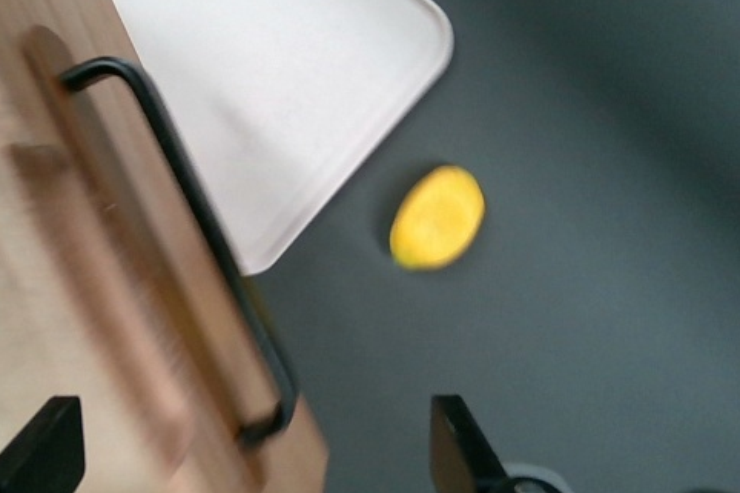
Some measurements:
Need the left-right offset of the yellow lemon wrt the fingertips. Roughly is fine. Answer in a sentence. I'd say 0.12 metres to the right.
Along the line the hand is pointing, how far ahead of the fingertips does the yellow lemon lie? Roughly is fine. Tell me briefly. Close to 0.29 metres.
Distance of the handle seen at (77, 79) from the gripper fingertips? Roughly is fine. Tell me briefly. About 0.15 metres.
Gripper-to-white tray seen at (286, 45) alignment offset, please. Roughly is fine. Answer in a sentence. Correction is 0.01 metres to the right and 0.14 metres up.
Looking at this photo, what's the depth of the white tray? Roughly is fine. Answer in a sentence. It's 0.47 metres away.
